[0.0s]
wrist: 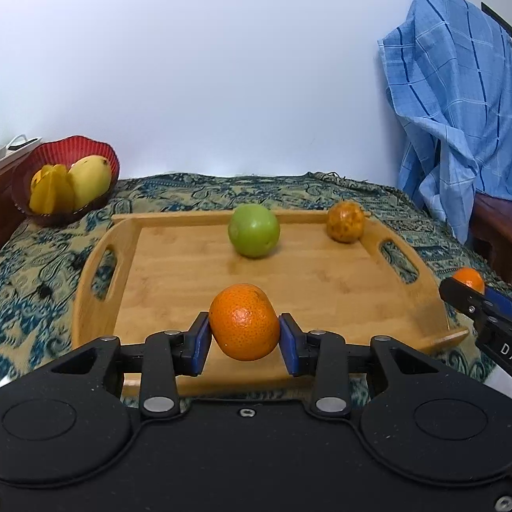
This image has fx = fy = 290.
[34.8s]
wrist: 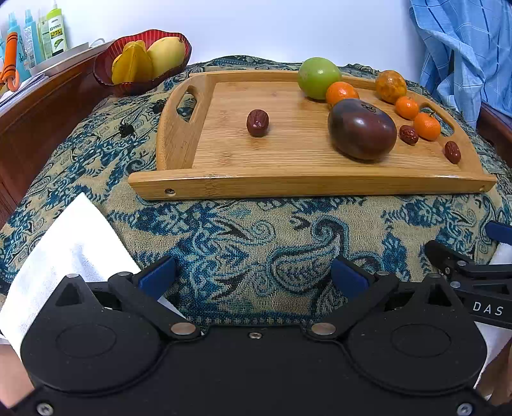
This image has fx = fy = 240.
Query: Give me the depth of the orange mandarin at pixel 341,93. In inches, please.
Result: 9.4
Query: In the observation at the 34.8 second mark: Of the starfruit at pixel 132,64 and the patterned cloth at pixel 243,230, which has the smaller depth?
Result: patterned cloth
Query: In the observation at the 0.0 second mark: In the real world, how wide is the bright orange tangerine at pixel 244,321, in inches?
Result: 1.3
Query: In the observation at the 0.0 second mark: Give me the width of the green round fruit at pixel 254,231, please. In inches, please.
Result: 2.3
